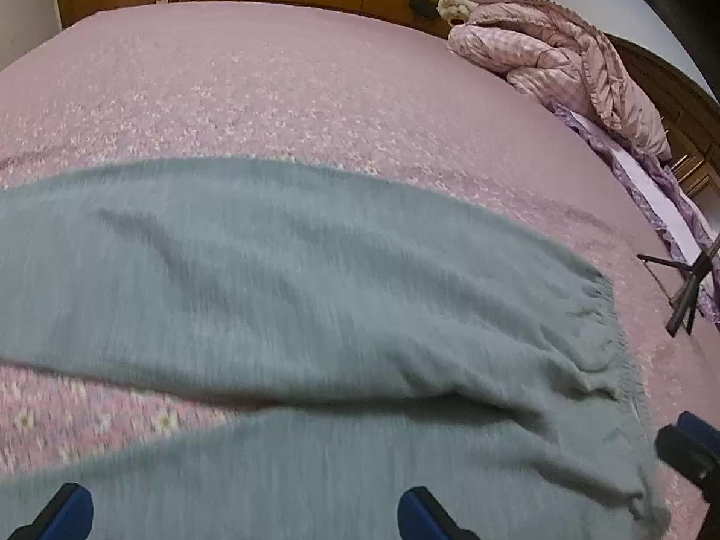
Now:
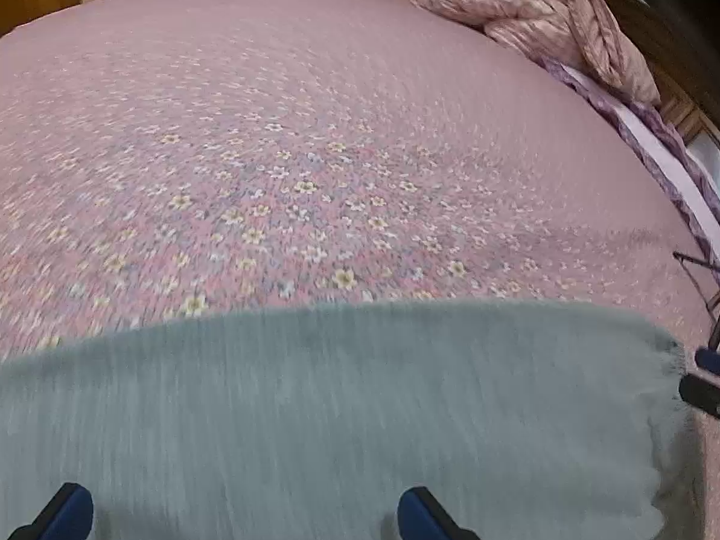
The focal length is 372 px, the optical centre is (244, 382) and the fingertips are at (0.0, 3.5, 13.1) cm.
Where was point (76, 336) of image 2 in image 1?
[124, 163]
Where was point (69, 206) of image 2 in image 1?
[135, 116]
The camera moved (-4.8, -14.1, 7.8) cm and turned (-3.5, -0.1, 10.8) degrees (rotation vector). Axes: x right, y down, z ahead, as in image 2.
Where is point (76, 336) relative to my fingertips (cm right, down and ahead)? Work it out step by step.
In image 1: (124, 163)
Lens distortion: too large to triangulate
Estimated depth ≈ 15.0 cm
Right of the camera ≈ -7.3 cm
Down from the camera ≈ -2.0 cm
Offset = (right, down, depth) - fingertips = (-7.3, -2.0, 15.0) - (0.0, 3.5, 13.1) = (-7.3, -5.5, 1.9) cm
Between the fingers? no
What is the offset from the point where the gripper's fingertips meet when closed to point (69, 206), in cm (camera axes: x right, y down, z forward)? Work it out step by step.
In image 1: (135, 116)
Lens distortion: too large to triangulate
Estimated depth ≈ 18.0 cm
Right of the camera ≈ -10.1 cm
Down from the camera ≈ -10.2 cm
Offset = (right, down, depth) - fingertips = (-10.1, -10.2, 18.0) - (0.0, 3.5, 13.1) = (-10.1, -13.7, 4.9) cm
Between the fingers? no
